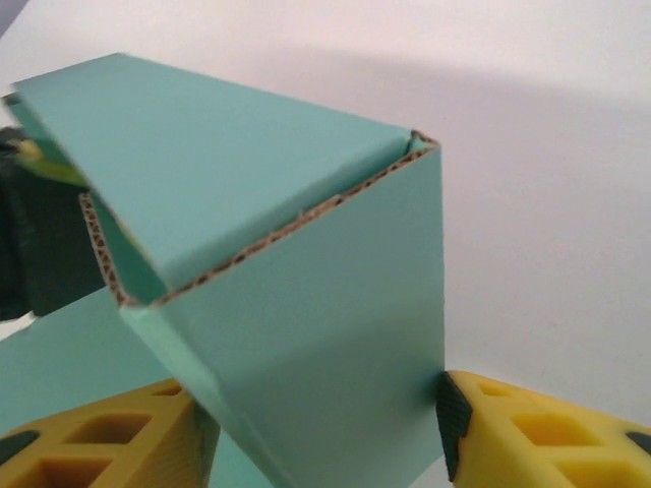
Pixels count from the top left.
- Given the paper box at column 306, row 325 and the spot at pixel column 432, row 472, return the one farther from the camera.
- The spot at pixel column 432, row 472
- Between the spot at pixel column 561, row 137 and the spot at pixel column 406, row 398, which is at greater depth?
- The spot at pixel column 561, row 137
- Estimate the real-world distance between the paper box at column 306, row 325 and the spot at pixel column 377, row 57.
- 22.9 cm
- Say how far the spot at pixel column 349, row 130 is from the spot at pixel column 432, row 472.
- 15.3 cm
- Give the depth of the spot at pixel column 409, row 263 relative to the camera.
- 6.9 cm
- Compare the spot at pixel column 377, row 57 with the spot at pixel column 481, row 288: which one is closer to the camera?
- The spot at pixel column 481, row 288
